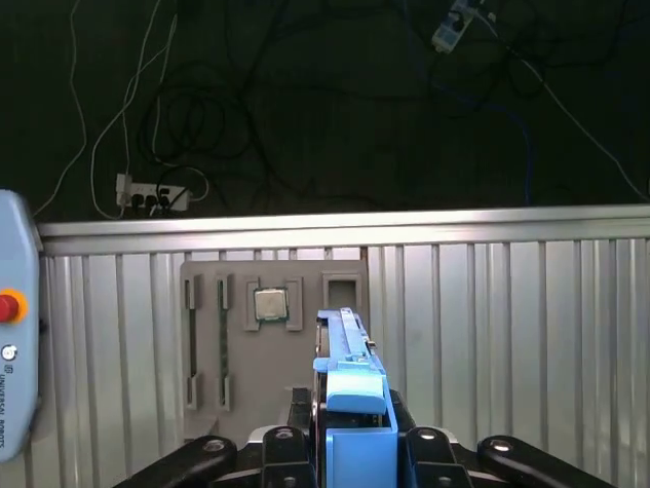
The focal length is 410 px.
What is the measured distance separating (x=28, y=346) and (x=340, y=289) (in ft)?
1.118

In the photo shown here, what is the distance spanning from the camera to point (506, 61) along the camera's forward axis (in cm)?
127.0

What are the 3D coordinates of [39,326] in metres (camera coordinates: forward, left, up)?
(0.449, 0.319, -0.092)

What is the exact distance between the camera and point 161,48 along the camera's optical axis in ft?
4.260

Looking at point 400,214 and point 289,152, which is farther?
point 289,152

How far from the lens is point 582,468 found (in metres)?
0.454

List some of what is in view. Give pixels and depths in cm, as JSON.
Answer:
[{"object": "disk", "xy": [346, 347], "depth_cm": 16.0}, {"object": "pendant", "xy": [12, 337], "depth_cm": 42.8}]

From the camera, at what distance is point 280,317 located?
43.9 centimetres

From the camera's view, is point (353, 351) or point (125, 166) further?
point (125, 166)

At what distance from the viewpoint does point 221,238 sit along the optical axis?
0.459m

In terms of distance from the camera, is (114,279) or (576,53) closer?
(114,279)

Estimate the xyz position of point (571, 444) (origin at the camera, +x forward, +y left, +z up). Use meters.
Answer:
(0.454, -0.281, -0.228)

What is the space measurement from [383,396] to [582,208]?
434 mm

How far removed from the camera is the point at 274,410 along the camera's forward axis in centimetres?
45.4

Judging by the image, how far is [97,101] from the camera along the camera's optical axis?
1313 millimetres

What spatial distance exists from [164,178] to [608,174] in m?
1.416

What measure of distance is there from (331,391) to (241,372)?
1.177ft

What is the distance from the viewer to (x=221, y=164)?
1.291m
